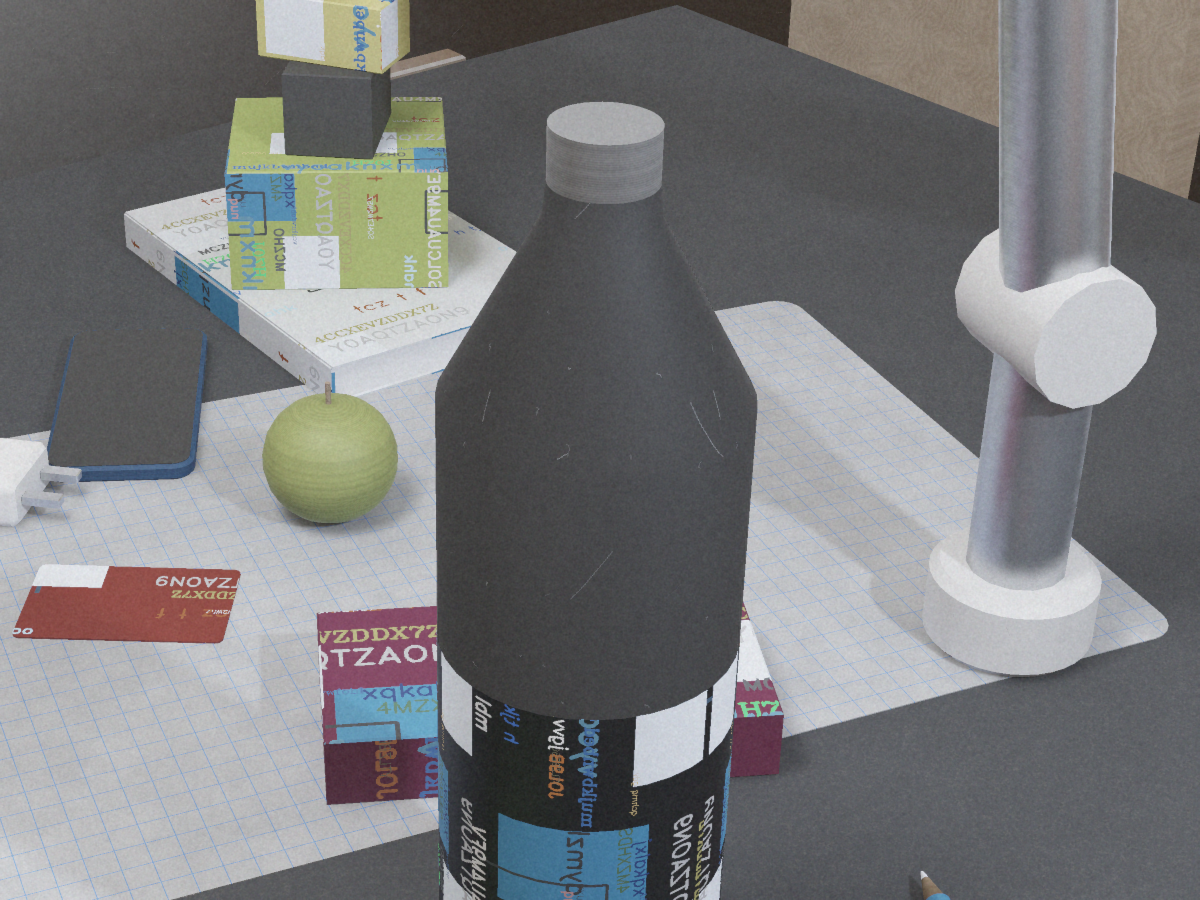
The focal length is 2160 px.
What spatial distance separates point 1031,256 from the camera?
31.41 inches

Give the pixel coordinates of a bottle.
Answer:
(591, 547)

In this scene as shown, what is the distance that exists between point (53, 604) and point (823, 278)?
49.0 cm

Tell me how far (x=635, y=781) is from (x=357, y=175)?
21.85 inches

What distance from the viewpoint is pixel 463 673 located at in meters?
0.603

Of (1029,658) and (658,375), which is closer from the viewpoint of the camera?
(658,375)

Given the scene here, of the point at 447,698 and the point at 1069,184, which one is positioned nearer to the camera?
the point at 447,698

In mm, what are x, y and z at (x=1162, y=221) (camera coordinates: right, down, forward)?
(334, -136, 1284)

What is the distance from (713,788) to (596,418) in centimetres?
13.6

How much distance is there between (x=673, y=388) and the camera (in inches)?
21.88

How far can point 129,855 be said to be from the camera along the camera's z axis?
0.767 m

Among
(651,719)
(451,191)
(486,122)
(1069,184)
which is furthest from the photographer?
(486,122)

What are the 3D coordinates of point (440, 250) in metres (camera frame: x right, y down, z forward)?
(-0.082, -0.103, 1.115)

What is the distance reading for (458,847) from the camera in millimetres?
637

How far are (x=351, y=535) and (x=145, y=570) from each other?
9.1 cm

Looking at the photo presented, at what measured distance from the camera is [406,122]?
1.149m

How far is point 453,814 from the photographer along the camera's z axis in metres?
0.635

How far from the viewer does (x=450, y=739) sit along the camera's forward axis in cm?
62.3
